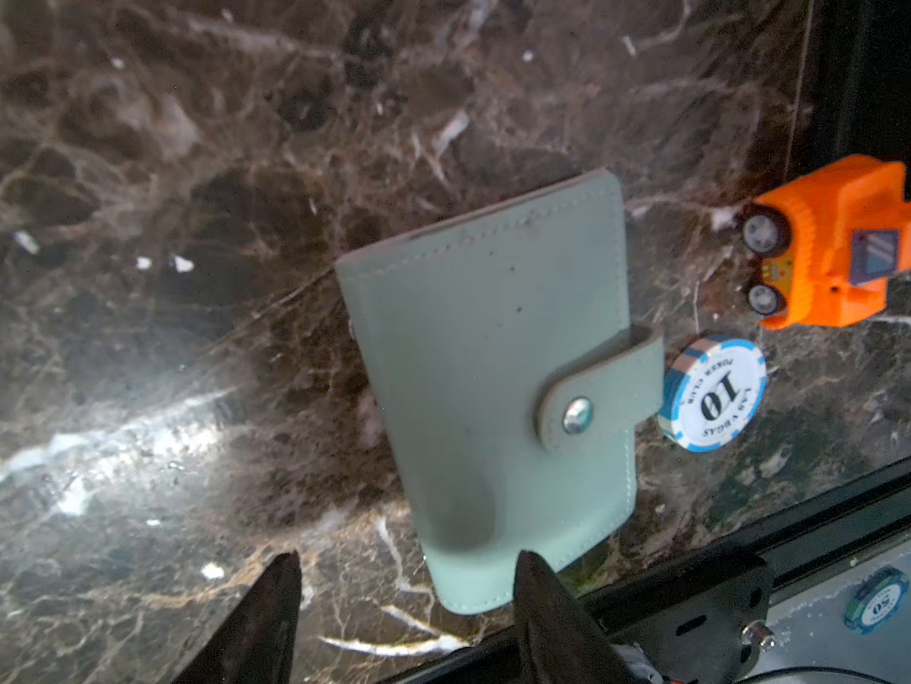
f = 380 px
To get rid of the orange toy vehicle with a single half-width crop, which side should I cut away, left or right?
Right.
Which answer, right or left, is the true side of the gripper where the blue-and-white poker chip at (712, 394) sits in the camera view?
Right.
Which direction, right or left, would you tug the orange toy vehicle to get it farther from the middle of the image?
Right.
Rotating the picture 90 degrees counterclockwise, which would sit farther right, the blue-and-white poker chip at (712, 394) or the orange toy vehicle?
The blue-and-white poker chip.
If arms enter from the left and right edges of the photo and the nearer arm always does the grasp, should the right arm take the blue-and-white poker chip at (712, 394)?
Yes.
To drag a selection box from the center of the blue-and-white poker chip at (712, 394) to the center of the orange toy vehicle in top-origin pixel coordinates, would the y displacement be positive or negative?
Negative.
